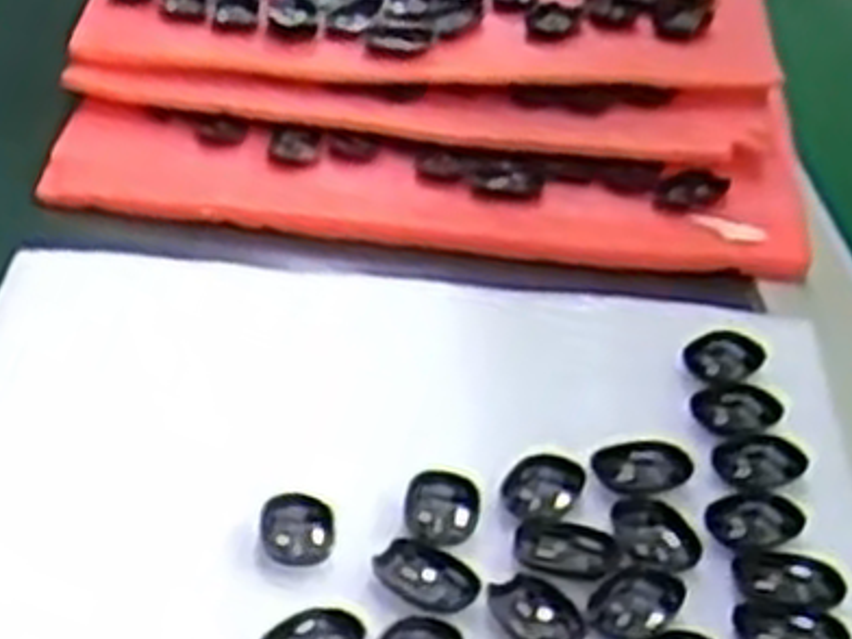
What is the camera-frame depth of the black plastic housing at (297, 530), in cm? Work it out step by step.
Edge pixels: (258, 530), (335, 530)
Real size across the view ≈ 2.0 cm
Size in pixels = 335 - 258 = 77 px
Focal length ≈ 1640 px
Distance from the camera = focal length × real size / size in pixels = 1640 × 2.0 / 77 = 42.6 cm
